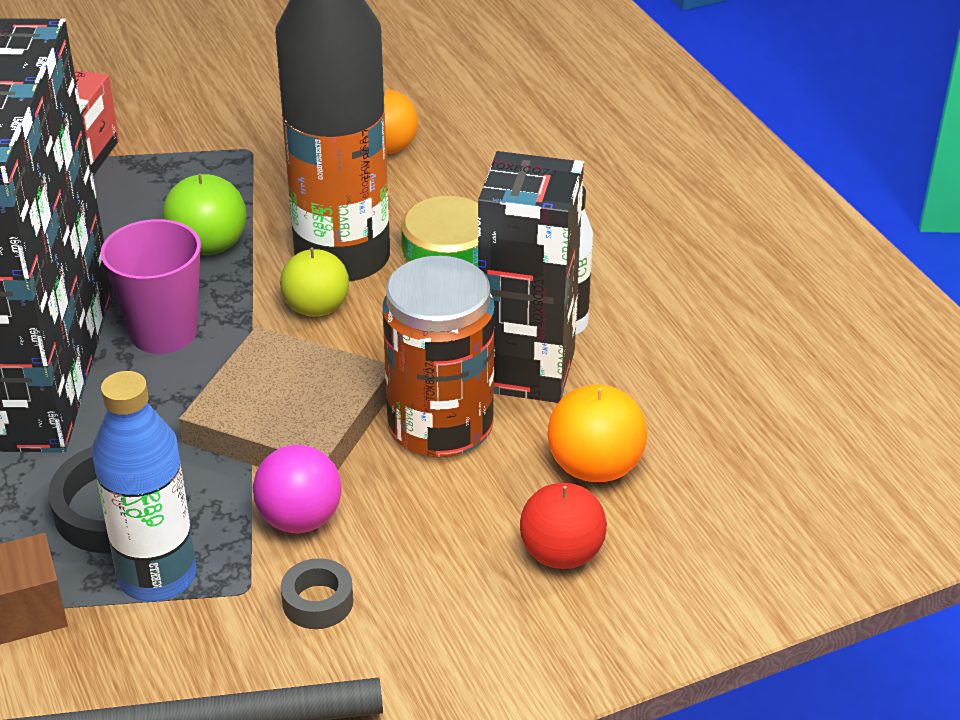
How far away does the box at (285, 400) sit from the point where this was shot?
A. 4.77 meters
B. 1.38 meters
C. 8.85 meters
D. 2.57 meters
B
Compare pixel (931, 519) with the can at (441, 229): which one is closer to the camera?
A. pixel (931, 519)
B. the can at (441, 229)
A
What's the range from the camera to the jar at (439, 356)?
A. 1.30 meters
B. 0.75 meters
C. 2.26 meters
A
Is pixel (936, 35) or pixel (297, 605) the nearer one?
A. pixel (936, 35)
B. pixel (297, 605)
B
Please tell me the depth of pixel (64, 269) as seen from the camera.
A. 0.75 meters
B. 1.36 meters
B
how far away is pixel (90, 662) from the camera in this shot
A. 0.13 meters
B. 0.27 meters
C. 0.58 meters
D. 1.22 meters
D
